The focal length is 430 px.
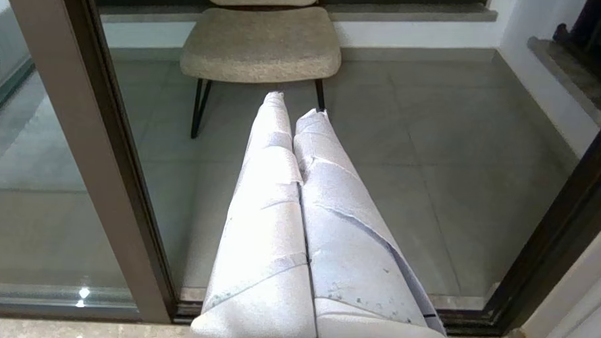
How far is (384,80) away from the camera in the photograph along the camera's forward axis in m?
2.22

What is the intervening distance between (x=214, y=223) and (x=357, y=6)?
143.3 cm

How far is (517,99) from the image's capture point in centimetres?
215.4

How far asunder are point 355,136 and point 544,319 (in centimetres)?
102.6

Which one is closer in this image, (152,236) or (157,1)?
(152,236)

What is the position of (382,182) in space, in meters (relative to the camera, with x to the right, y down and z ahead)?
(0.319, 0.056, 1.765)

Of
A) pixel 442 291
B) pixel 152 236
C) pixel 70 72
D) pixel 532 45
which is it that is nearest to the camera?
pixel 70 72

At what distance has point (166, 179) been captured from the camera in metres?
1.75

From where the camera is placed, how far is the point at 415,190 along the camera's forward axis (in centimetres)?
174.6

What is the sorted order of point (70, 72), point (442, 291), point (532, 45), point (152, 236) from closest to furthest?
point (70, 72) < point (152, 236) < point (442, 291) < point (532, 45)

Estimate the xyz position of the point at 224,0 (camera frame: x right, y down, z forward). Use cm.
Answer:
(-36.6, -80.0, 200.5)

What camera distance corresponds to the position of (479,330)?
4.258 ft

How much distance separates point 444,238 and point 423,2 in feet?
4.56

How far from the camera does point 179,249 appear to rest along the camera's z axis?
1.53 metres

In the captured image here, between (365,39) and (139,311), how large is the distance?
6.012 ft

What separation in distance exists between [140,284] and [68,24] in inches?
28.95

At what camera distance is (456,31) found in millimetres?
2369

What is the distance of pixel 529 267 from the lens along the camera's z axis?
109.7cm

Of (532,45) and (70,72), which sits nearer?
(70,72)

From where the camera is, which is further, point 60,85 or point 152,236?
point 152,236

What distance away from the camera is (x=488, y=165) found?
185.6 centimetres

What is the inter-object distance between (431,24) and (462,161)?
2.873 ft

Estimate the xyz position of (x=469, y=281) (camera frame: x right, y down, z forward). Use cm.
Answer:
(55.0, 37.3, 148.0)
